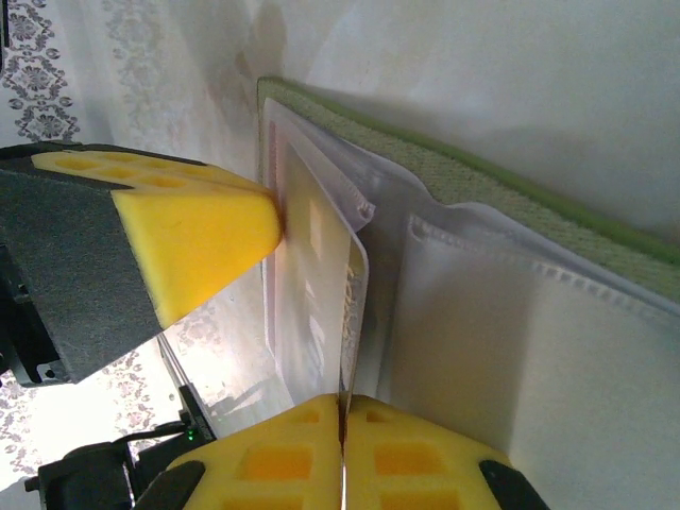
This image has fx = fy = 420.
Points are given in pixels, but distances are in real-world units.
Q1. how far away is pixel column 261, row 293 from pixel column 231, row 287
A1. 4.7cm

Q2. Seen from the camera, which is farther off, pixel column 442, row 320 or pixel column 187, row 39?
A2. pixel column 187, row 39

Q3. what is distance of pixel column 231, row 287 to the camera
A3. 21.6cm

Q4. From where the camera sits, does pixel column 261, row 293 lie nearer than pixel column 415, row 124? True or false?
A4. false

Q5. How far does pixel column 466, row 226 lie from the point of view of this shot?
A5. 7.1cm

Q6. quick q: pixel column 83, row 255 under 4.3cm from the cam? True or false?
A6. false

